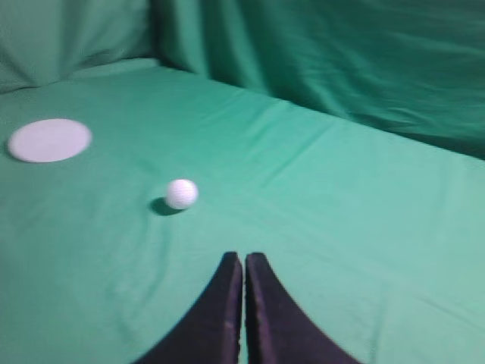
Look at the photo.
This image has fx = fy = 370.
Question: The white round plate @ 51,139 is where the ball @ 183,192 has to end up. Which way does it move, left or right?
Answer: left

Question: In terms of width, is the ball larger than 1.1 inches? Write 1 for yes and 0 for no.
Answer: 1

